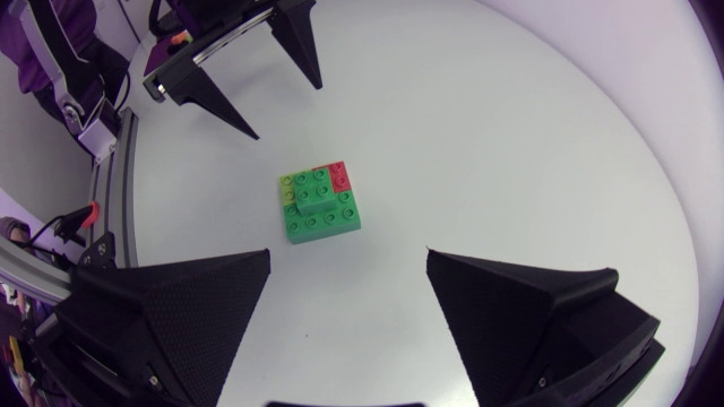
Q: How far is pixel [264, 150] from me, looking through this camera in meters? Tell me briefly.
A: I'd say 0.279 metres.
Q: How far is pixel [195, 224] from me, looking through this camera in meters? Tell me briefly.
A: I'd say 0.240 metres.
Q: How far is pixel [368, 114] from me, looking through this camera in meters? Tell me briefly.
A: I'd say 0.295 metres.
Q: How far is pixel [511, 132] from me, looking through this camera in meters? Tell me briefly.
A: I'd say 0.272 metres.
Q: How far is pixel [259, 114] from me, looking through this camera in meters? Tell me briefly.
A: I'd say 0.310 metres.
